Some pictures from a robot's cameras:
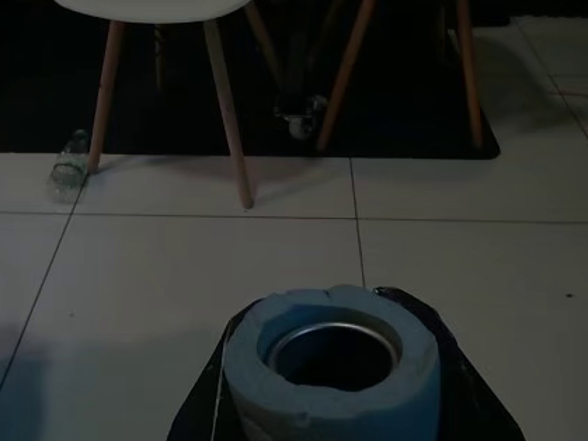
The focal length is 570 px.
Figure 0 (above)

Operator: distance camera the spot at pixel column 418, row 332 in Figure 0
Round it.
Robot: 7 cm
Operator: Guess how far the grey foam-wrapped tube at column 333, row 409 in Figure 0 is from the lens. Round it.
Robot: 6 cm
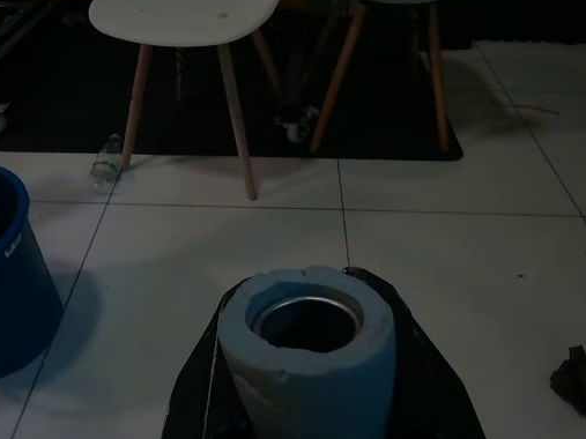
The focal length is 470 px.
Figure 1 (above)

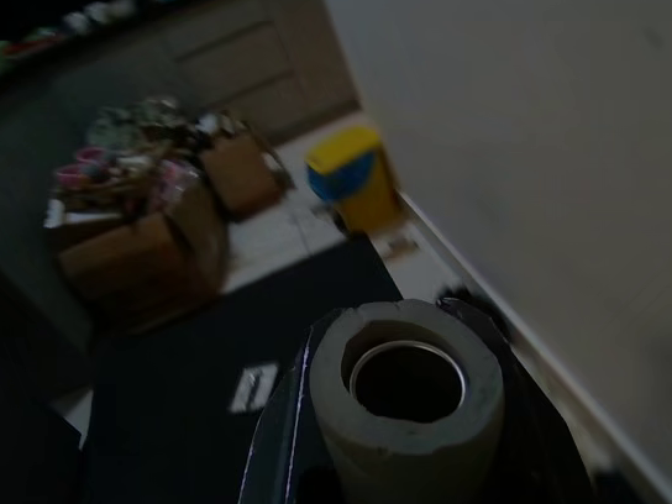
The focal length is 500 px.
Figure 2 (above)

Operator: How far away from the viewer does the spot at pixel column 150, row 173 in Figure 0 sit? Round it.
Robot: 122 cm
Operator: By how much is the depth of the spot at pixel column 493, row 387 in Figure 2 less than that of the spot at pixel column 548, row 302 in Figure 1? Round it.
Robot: 91 cm
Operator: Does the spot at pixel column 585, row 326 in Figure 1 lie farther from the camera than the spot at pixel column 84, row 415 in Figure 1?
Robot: yes
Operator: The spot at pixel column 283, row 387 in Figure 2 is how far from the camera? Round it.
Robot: 7 cm
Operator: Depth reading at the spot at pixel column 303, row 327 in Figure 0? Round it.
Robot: 7 cm
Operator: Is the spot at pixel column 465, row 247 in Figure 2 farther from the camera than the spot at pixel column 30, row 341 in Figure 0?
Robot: yes
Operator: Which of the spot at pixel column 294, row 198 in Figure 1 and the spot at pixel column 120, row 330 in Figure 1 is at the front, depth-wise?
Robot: the spot at pixel column 120, row 330 in Figure 1
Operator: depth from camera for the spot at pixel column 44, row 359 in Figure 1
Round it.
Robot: 85 cm
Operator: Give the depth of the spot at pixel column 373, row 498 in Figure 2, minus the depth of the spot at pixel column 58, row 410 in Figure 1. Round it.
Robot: -73 cm
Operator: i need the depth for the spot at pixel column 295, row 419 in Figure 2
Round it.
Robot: 7 cm
